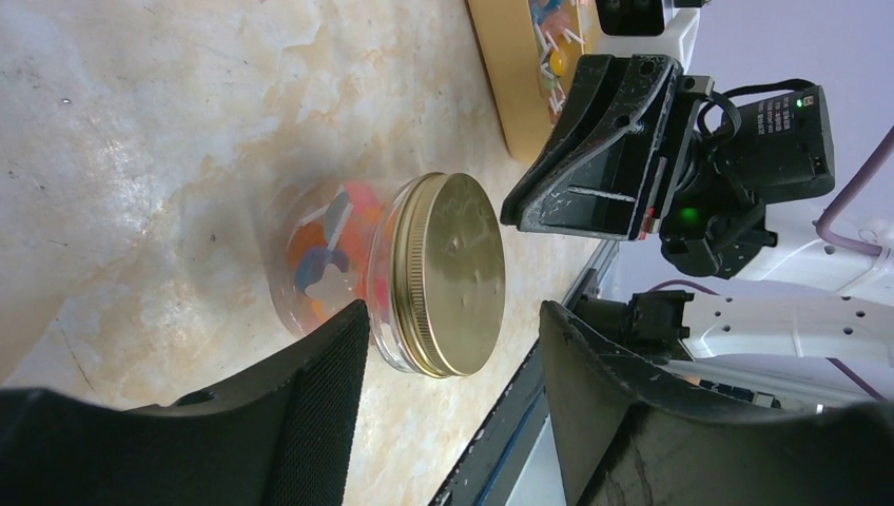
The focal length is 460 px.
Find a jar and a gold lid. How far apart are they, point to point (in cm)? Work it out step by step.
Jar: at (392, 245), depth: about 15.9 cm
Gold lid: at (448, 266), depth: about 17.0 cm
Offset across the image: about 2.1 cm
Depth offset = 17.0 - 15.9 = 1.1 cm
Total distance = sqrt(offset across the image^2 + depth offset^2) = sqrt(2.1^2 + 1.1^2) = 2.4 cm
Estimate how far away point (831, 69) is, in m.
0.64
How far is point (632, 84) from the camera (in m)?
0.24
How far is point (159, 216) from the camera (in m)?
0.15
